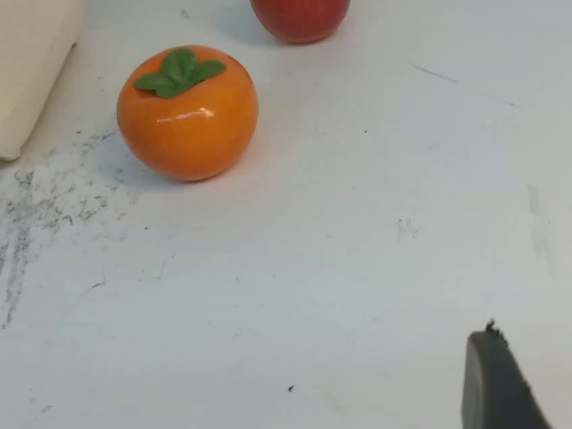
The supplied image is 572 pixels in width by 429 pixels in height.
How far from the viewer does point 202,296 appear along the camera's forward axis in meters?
0.311

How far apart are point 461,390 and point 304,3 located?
406 mm

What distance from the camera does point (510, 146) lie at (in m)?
0.352

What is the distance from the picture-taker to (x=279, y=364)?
0.272 m

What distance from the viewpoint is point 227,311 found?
0.985 ft

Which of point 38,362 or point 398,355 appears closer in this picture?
point 398,355

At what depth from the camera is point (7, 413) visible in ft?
0.924

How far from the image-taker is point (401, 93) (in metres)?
0.415

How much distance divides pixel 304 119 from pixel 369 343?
18.9cm

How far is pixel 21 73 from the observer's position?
418 millimetres

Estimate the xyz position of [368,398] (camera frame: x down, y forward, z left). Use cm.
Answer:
(7.6, 25.1, -3.4)

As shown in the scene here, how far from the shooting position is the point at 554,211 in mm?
308

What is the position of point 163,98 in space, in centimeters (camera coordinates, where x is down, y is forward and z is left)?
(-6.5, 34.8, 6.8)

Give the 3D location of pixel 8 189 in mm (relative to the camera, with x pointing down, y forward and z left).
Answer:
(-16, 415, 182)

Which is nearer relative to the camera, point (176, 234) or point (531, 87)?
point (176, 234)

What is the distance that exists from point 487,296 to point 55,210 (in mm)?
263

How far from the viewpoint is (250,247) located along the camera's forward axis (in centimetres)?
33.1

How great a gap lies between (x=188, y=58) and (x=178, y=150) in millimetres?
62

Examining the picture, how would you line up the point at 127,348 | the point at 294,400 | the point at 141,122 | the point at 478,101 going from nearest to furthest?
1. the point at 294,400
2. the point at 127,348
3. the point at 141,122
4. the point at 478,101

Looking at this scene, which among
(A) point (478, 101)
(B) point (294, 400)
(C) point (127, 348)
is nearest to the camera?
(B) point (294, 400)

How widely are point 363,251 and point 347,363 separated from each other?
0.220ft

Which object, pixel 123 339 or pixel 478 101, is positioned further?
pixel 478 101

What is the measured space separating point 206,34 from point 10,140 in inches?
7.92
